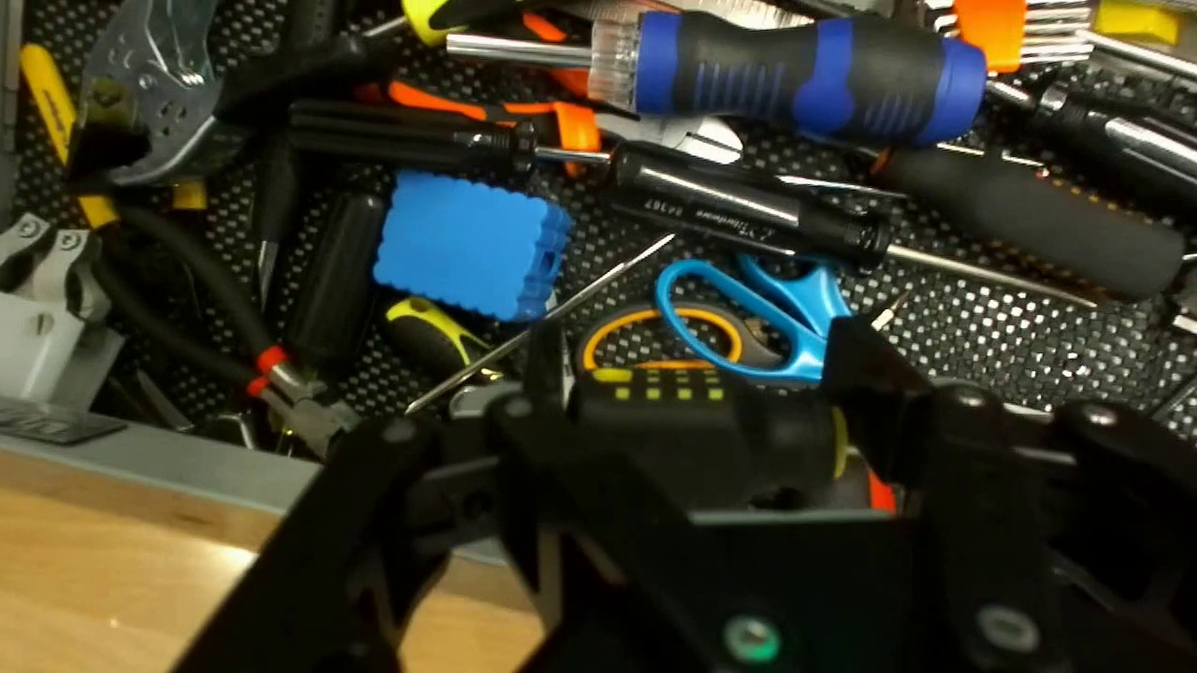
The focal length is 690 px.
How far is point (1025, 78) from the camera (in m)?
0.259
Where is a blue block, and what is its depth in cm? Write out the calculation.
Position in the image: (475, 236)
Endpoints: (386, 222), (558, 269)
Size in the image = √((558 − 386)² + (269 − 222)²) = 178 px
True size ≈ 7.4 cm
Depth = focal length × true size / size in the image = 690 × 7.4 / 178 = 28.7 cm
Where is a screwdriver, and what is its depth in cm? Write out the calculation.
Position in the image: (886, 90)
Endpoints: (451, 34), (983, 90)
Size in the image = √((983 − 451)² + (90 − 34)²) = 535 px
True size ≈ 19.5 cm
Depth = focal length × true size / size in the image = 690 × 19.5 / 535 = 25.1 cm
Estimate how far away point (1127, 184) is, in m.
0.257
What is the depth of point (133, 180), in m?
0.293
